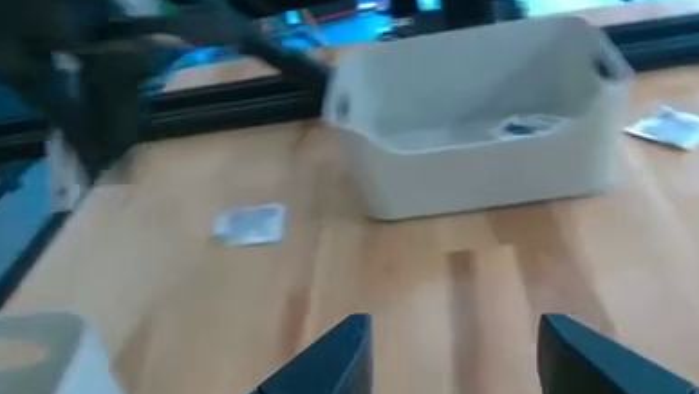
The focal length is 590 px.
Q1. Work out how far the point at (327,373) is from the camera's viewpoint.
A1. 79 millimeters

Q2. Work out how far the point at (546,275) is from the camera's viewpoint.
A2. 340 millimeters

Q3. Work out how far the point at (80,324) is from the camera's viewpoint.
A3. 275 millimeters

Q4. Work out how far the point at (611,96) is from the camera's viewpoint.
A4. 351 millimeters

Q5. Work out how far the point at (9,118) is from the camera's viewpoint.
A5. 686 millimeters

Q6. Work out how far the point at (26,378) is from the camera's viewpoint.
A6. 302 millimeters

